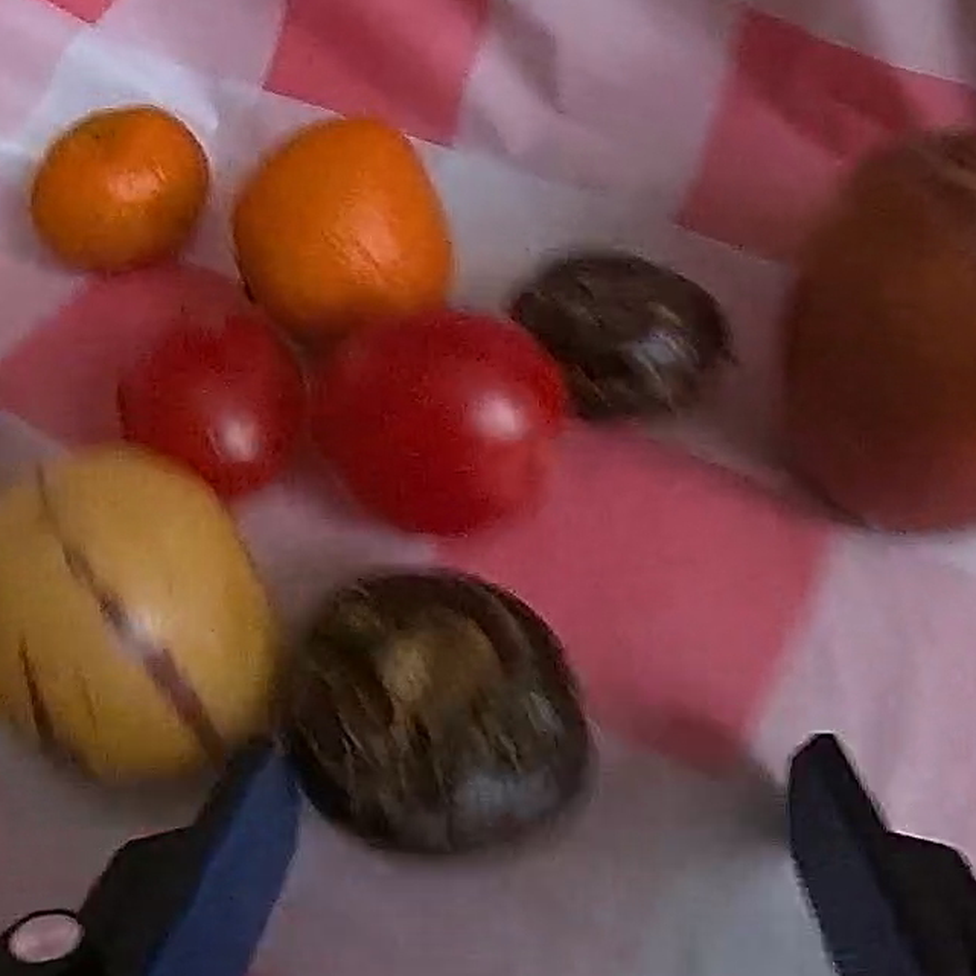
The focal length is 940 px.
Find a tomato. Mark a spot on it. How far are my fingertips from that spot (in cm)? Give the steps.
Where the fingertips would meet: pixel (554, 780), depth: about 12.9 cm
Tomato: pixel (434, 414), depth: about 13.2 cm
Ahead = object depth - fingertip depth = 13.2 - 12.9 = 0.3 cm
Right of the fingertips: about -1.7 cm
Down from the fingertips: about -5.2 cm
Straight-line distance = sqrt(ahead^2 + right^2 + down^2) = sqrt(0.3^2 + (-1.7)^2 + (-5.2)^2) = 5.5 cm
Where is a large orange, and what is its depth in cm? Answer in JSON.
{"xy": [341, 229], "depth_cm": 15.1}
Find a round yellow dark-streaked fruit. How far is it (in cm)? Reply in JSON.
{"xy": [113, 628], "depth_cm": 9.8}
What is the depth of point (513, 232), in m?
0.197
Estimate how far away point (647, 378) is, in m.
0.148
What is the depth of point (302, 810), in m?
0.123
